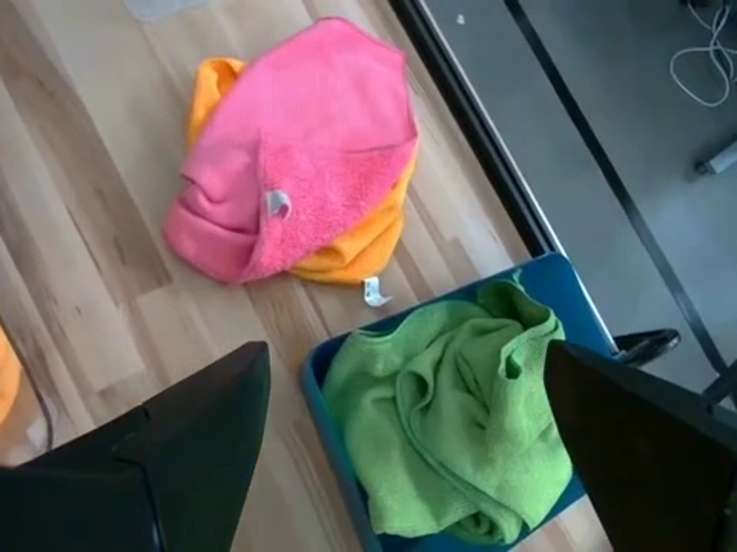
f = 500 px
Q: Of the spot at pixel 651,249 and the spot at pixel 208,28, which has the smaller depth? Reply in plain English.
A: Looking at the spot at pixel 651,249 and the spot at pixel 208,28, the camera sits closer to the spot at pixel 208,28.
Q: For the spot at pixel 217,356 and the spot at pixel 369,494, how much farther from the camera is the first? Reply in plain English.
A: The depth offset of the spot at pixel 217,356 relative to the spot at pixel 369,494 is 5.5 cm.
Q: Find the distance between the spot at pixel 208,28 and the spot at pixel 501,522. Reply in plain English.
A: A straight line from the spot at pixel 208,28 to the spot at pixel 501,522 would be 46.3 cm long.
